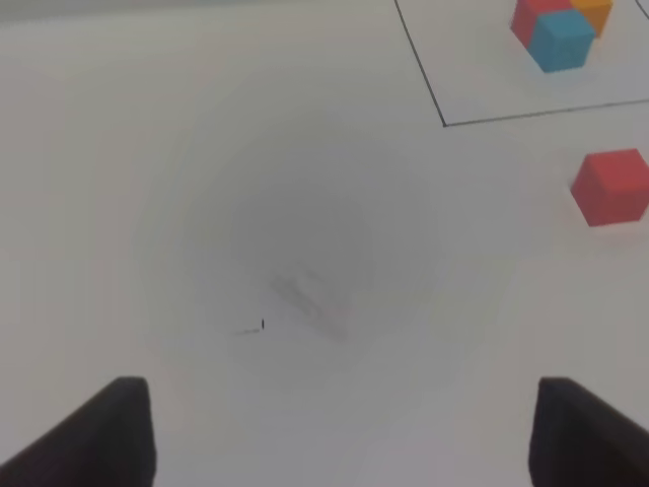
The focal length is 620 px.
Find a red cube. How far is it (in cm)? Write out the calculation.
Position in the image: (610, 186)
Opposite edges: (606, 152), (615, 223)
Size in pixels = sqrt((615 - 606)**2 + (223 - 152)**2) = 72 px
True size ~ 5.1 cm
Depth = focal length * true size / size in pixels = 620 * 5.1 / 72 = 43.9 cm
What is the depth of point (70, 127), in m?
0.540
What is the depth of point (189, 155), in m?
0.512
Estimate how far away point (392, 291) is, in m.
0.420
